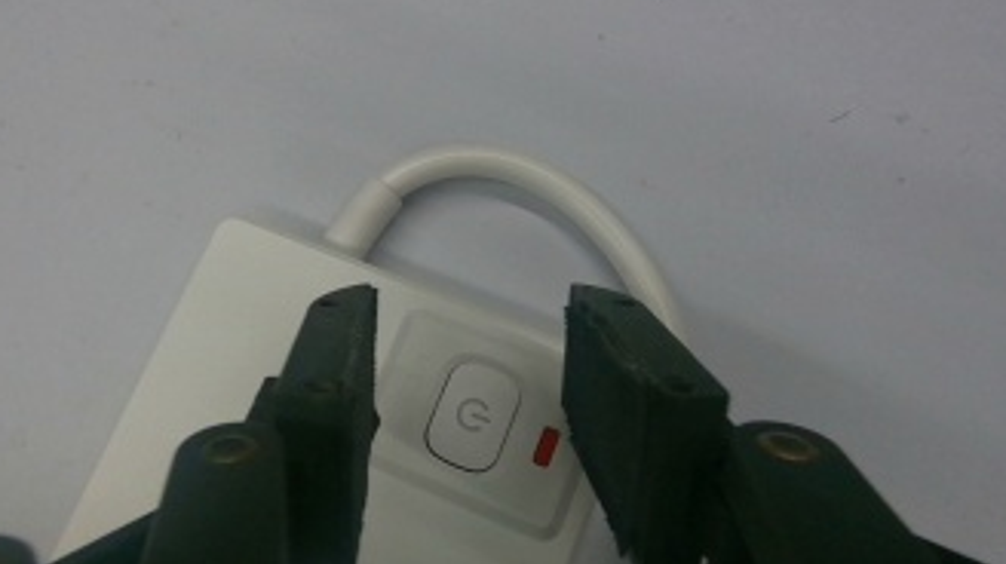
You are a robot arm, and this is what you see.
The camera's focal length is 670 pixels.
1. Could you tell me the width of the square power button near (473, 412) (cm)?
1.2 cm
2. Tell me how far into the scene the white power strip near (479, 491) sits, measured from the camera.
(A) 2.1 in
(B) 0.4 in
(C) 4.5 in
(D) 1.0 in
C
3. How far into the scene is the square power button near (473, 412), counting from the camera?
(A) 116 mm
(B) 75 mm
A
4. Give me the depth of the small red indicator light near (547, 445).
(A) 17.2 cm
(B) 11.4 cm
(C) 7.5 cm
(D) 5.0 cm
B
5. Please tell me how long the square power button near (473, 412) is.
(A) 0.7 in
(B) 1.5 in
A
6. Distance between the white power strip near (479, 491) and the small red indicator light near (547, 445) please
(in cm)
1.4 cm
